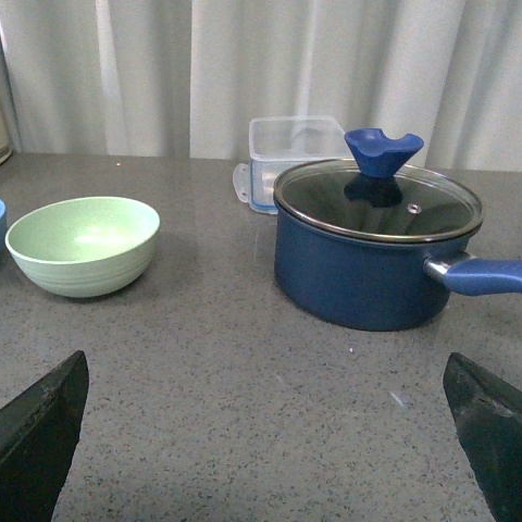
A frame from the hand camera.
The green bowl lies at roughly 16.9 inches from the camera.
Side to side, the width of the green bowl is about 4.8 inches.
